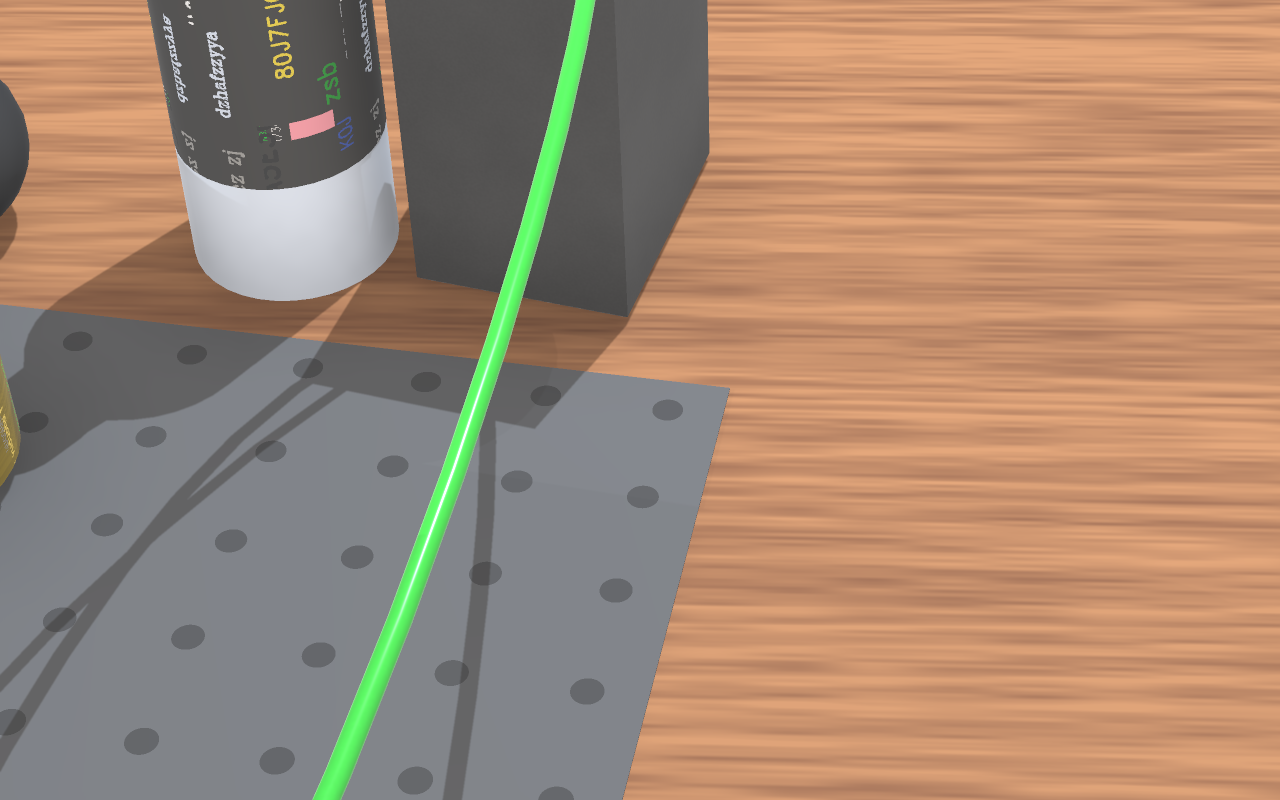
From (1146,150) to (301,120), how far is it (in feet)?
0.842

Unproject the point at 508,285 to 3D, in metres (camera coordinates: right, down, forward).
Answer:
(-0.023, -0.020, 0.438)

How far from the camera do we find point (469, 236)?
27.84 inches

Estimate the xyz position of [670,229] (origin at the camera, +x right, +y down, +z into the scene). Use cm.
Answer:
(0.9, -5.0, 73.6)

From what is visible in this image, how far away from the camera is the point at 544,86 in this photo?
2.175 ft

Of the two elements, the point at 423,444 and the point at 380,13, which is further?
the point at 380,13

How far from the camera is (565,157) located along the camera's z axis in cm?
67.7

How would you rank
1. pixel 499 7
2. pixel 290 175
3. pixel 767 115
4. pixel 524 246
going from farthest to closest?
pixel 767 115 → pixel 290 175 → pixel 499 7 → pixel 524 246

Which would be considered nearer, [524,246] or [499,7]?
[524,246]

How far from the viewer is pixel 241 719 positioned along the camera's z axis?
1.990ft

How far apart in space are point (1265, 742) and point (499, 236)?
0.250 m

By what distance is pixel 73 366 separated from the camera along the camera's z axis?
70.3 centimetres

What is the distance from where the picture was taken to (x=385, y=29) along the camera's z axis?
0.821 metres

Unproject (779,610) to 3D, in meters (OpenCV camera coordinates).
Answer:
(0.035, 0.052, 0.628)

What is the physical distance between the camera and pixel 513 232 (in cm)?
70.1

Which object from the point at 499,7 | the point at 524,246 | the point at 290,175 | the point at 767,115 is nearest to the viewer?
the point at 524,246

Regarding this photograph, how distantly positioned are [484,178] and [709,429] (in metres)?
0.093

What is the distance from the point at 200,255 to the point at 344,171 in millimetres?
58

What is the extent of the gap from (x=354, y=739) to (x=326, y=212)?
346 millimetres

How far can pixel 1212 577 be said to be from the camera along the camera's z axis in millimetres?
632

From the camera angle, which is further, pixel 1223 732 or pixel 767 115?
pixel 767 115

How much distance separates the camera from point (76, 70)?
80.9cm

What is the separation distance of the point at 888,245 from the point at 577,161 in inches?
4.19
